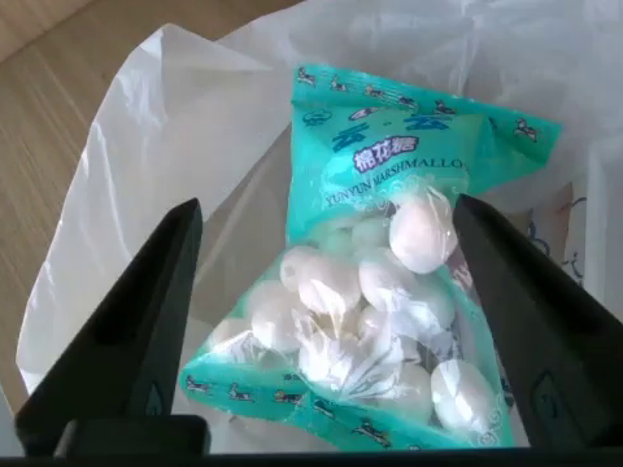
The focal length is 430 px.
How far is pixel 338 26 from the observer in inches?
8.61

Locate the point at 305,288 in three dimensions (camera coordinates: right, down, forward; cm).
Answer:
(-0.2, 2.1, 16.3)

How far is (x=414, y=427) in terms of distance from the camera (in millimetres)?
154

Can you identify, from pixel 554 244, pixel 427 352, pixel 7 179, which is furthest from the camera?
pixel 7 179

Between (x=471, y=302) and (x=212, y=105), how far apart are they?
16.9 cm

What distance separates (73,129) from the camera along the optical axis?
0.995 ft

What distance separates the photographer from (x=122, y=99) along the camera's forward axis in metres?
0.23

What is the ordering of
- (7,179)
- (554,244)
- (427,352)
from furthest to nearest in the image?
(7,179) → (554,244) → (427,352)

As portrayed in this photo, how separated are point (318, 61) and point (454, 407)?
0.580ft

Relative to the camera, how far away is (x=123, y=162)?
224 millimetres

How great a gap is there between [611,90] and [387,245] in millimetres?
111

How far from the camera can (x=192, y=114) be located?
23.4 centimetres

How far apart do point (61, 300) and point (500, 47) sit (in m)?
0.24

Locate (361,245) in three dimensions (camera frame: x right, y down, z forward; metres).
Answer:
(0.020, 0.005, 0.168)

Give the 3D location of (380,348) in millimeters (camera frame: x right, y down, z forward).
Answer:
(25, 42, 155)

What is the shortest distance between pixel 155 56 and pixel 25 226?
0.498ft

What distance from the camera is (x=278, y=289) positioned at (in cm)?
17.0

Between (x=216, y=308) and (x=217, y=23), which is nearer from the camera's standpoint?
(x=216, y=308)

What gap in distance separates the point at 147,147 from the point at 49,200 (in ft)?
0.36

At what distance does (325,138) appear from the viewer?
0.18m

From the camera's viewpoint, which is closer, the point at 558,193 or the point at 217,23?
the point at 558,193

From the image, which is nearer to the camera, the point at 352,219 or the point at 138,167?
the point at 352,219

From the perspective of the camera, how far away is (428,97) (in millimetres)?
191
